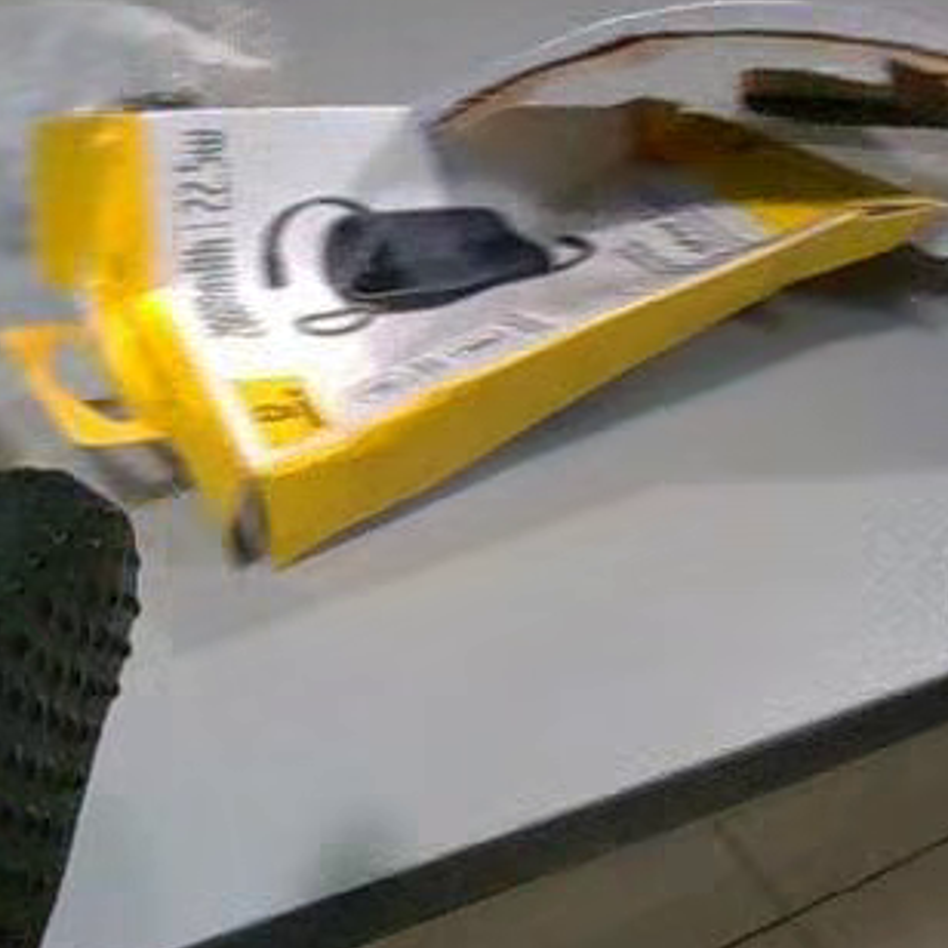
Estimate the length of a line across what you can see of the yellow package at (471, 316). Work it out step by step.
True size ≈ 17.0 cm
Edges: (11, 351), (772, 294)
Size in pixels = √((772 - 11)² + (351 - 294)²) = 763 px
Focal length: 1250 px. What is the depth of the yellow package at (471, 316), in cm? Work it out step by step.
Distance = focal length · true size / size in pixels = 1250 · 17.0 / 763 = 27.9 cm
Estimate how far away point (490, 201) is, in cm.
30.2
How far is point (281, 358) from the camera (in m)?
0.267
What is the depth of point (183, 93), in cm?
34.6
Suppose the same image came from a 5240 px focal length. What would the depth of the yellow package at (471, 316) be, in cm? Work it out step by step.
Distance = focal length · true size / size in pixels = 5240 · 17.0 / 763 = 116.7 cm
